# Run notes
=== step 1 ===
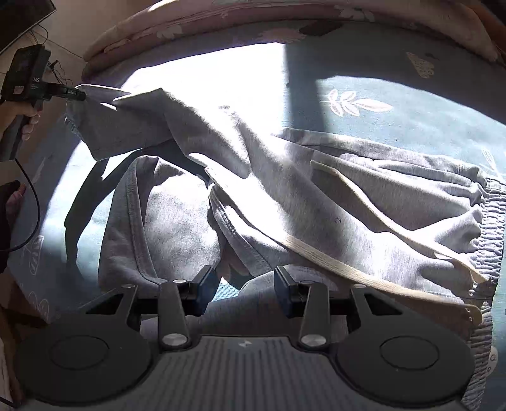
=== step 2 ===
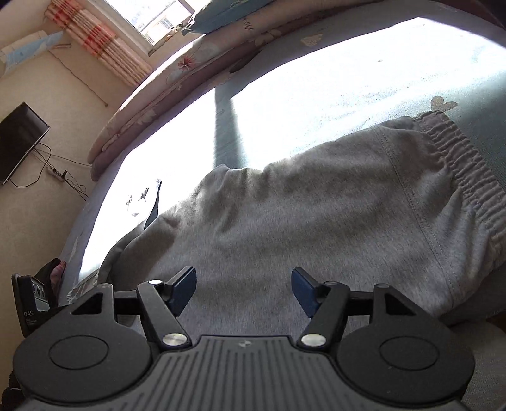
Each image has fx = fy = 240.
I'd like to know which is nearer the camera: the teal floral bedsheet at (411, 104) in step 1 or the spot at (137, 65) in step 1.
teal floral bedsheet at (411, 104) in step 1
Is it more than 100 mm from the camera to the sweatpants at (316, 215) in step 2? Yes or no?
Yes.
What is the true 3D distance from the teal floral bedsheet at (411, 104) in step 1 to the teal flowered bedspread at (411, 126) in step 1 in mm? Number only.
60
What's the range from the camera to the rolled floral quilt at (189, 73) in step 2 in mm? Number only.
899
